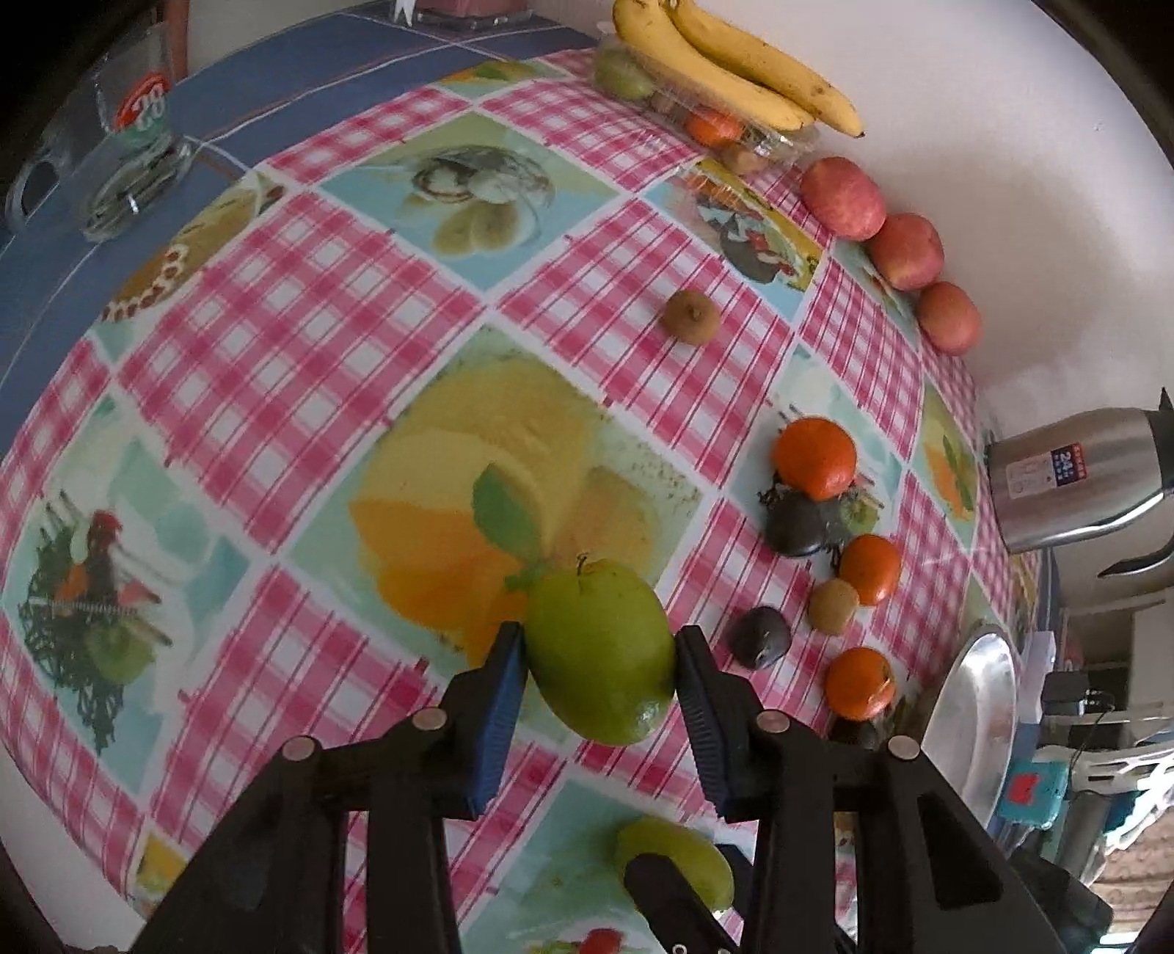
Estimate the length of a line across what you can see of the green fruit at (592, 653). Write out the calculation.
True span ≈ 3.8 cm
Edge pixels: (529, 669), (671, 635)
Span in pixels = sqrt((671 - 529)^2 + (669 - 635)^2) = 146 px
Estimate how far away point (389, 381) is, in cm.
14.4
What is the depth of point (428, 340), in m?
0.15
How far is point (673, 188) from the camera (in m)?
0.22
